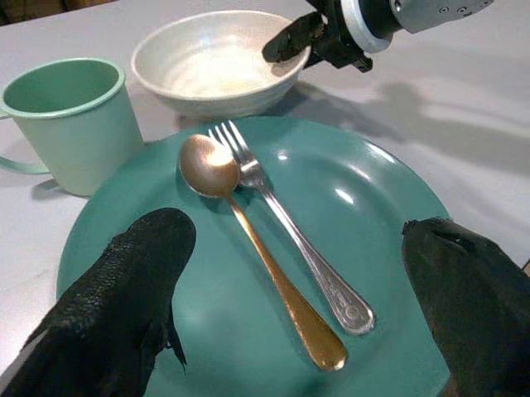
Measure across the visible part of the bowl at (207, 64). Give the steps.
True span ≈ 14.7 cm
Edges: (132, 69), (306, 59)
Apparent span = √((306 − 132)² + (69 − 59)²) = 174 px
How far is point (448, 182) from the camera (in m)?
0.276
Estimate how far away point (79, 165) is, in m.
0.241
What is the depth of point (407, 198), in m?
0.231
